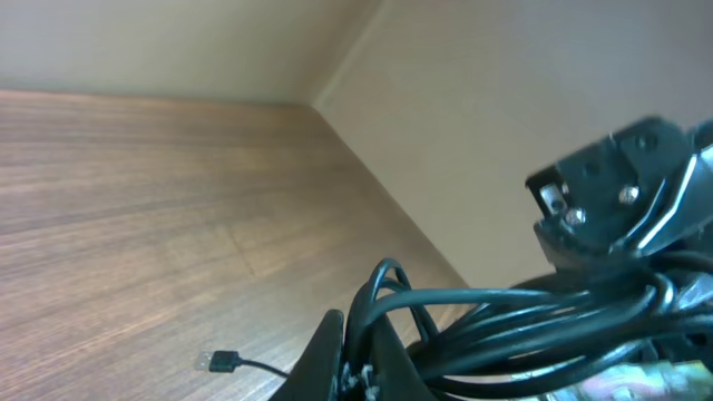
(1) Would pixel 82,203 be more than 32 in from the camera in this shot? (yes/no)
Solution: No.
(2) farther from camera: pixel 559,255 or pixel 321,284? Tell me briefly.
Solution: Farther: pixel 321,284
(3) Which of these is closer to the viewer: pixel 269,315 or pixel 560,172? Answer in a sentence.
Solution: Pixel 560,172 is closer to the camera.
